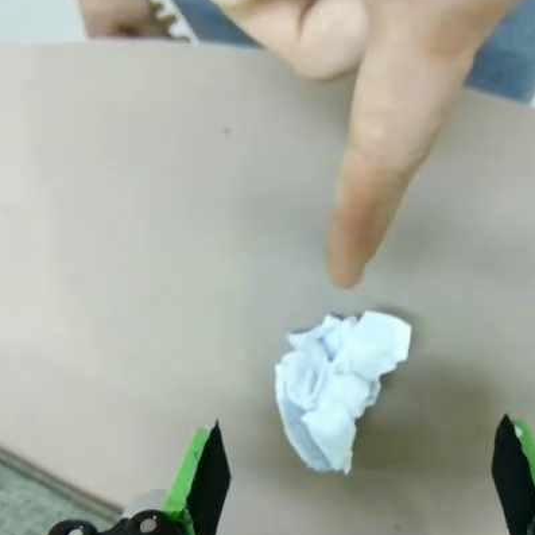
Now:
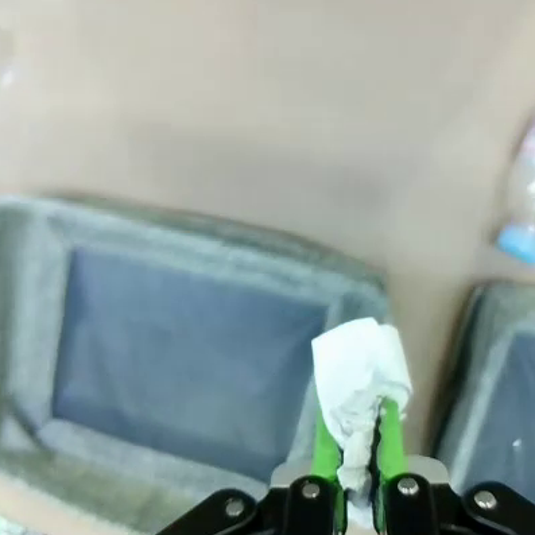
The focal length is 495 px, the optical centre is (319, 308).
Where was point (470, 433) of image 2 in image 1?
out of view
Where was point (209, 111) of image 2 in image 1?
[155, 377]
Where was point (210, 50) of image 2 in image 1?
[156, 278]
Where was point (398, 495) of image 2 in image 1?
on the gripper
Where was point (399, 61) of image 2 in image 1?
[453, 308]
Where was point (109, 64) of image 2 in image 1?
[30, 280]
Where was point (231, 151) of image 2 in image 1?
[187, 443]
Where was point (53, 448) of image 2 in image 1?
out of view
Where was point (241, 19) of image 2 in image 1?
[201, 227]
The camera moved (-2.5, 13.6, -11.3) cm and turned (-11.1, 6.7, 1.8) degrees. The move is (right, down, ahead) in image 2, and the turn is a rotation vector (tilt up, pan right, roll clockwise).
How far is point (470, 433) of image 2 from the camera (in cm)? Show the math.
Match in image 1: out of view, so can't triangulate
Depth by eye ≈ 28.2 cm
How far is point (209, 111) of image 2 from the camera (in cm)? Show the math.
Match in image 1: (155, 377)
Lens distortion: too large to triangulate
Depth by eye ≈ 33.4 cm
